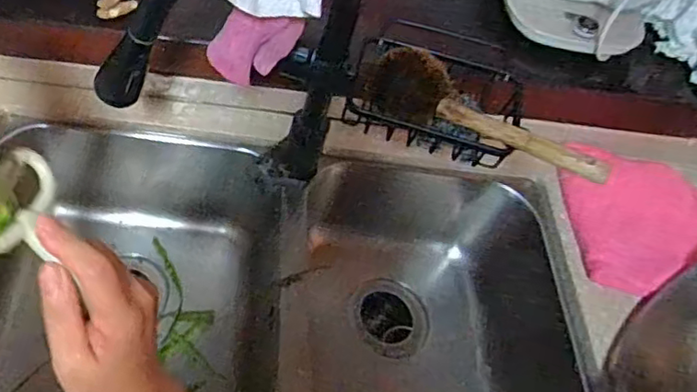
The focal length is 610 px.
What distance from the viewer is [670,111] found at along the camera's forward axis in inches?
34.76

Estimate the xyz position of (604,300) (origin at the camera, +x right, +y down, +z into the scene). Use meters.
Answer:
(0.272, 0.110, 0.785)

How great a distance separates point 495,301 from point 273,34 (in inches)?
20.77

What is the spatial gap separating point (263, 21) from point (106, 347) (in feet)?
0.968

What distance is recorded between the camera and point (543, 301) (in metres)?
0.839

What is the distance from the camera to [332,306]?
0.947 meters

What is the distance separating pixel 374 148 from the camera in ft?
2.695

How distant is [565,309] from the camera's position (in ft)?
2.655

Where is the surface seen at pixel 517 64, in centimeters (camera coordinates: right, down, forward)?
(21.3, -17.8, 85.7)

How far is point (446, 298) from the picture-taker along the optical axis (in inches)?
38.08

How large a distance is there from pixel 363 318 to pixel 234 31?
545mm

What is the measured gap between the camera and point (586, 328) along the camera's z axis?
778 millimetres

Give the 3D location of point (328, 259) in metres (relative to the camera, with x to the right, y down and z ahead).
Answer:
(-0.039, 0.092, 0.960)

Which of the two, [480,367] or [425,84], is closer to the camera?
[425,84]

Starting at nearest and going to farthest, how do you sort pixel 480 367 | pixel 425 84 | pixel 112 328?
pixel 112 328 → pixel 425 84 → pixel 480 367

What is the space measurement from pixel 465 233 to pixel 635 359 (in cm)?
25.7

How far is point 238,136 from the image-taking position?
80.7 centimetres

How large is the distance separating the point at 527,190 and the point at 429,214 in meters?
0.160

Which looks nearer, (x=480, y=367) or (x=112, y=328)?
(x=112, y=328)

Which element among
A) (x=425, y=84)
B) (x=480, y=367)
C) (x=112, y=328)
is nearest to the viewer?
(x=112, y=328)

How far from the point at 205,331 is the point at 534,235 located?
44.8 centimetres

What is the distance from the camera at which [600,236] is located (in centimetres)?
82.6
